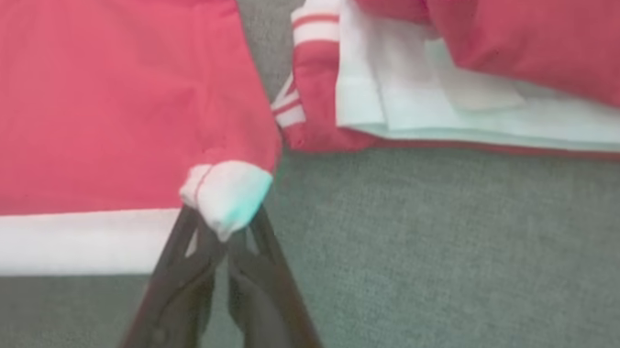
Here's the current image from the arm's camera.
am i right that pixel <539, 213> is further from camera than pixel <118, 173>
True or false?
true
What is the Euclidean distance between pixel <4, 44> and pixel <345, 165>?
The distance is about 16.3 cm.
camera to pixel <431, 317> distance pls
It's roughly 18.0 cm from the lens.
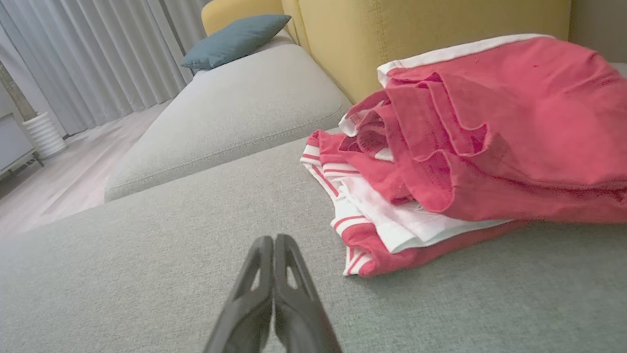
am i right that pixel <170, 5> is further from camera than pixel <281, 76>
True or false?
true
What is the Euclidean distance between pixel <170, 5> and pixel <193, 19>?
The distance is about 25.0 cm.
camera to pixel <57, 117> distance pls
It's roughly 365.4 cm from the lens.
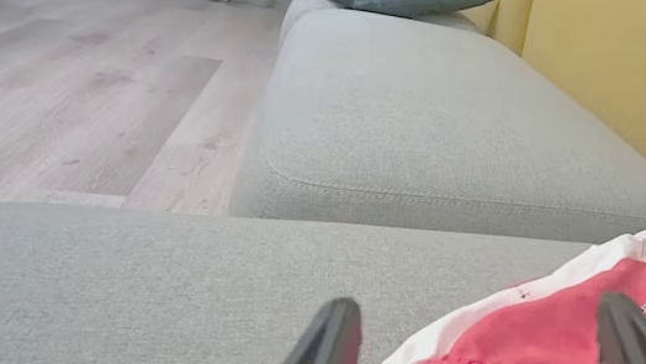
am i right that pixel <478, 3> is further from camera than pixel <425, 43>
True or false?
true
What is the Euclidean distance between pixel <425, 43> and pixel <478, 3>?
The distance is about 66.4 cm.
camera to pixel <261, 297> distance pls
It's roughly 36.1 cm from the lens.
